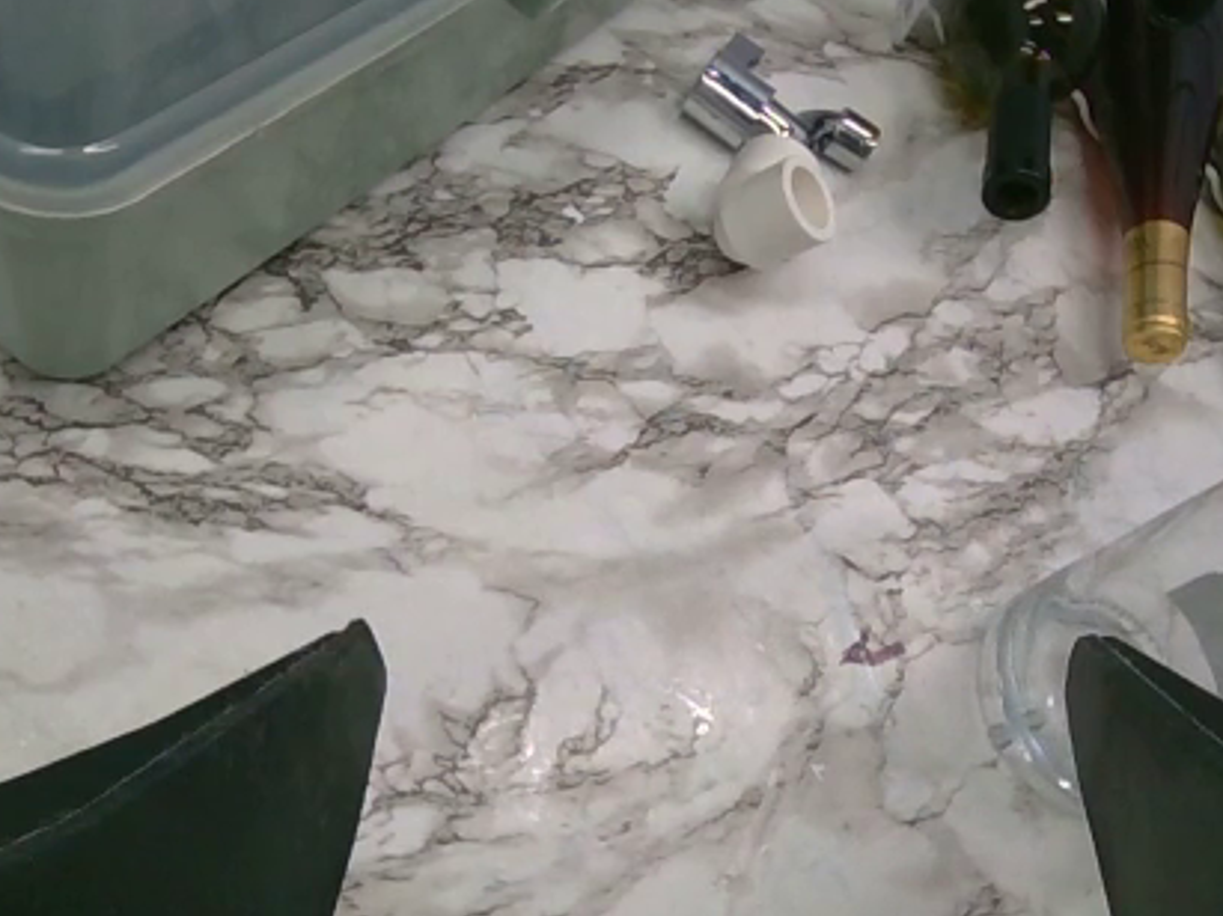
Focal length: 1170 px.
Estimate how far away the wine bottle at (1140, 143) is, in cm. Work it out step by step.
Actual span: about 5.2 cm
Edge pixels: (1101, 138), (1207, 152)
Apparent span = sqrt((1207 - 1101)^2 + (152 - 138)^2) = 107 px
Distance = focal length * actual span / apparent span = 1170 * 5.2 / 107 = 56.9 cm
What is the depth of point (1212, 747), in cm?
10.3
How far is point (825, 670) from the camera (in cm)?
41.3
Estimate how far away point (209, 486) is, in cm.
34.1
